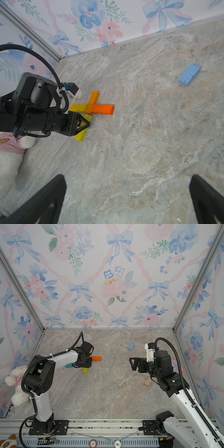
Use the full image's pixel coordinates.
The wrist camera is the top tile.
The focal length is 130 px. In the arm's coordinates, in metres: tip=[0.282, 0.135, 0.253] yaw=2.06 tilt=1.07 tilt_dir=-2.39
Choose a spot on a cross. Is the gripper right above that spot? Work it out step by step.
Cross: at (91, 107)
Where the gripper would land: (176, 189)
Gap right in the image: about -0.259 m
Gap up in the image: about 0.242 m
Image right, in the arm's axes = (cos(yaw), sin(yaw)) = (cos(2.06), sin(2.06)) = (-0.470, 0.883)
Image up, in the arm's axes = (-sin(yaw), cos(yaw)) = (-0.883, -0.470)
Move = gap right * image right + gap up * image up = -0.259 * (-0.470, 0.883) + 0.242 * (-0.883, -0.470) = (-0.092, -0.342) m
Target = tip + move = (0.282, 0.135) + (-0.092, -0.342) = (0.190, -0.207) m
Distance to move = sqrt((-0.092)^2 + (-0.342)^2) = 0.354 m
Lined up (within 0.02 m)? 0.354 >= 0.02, so no
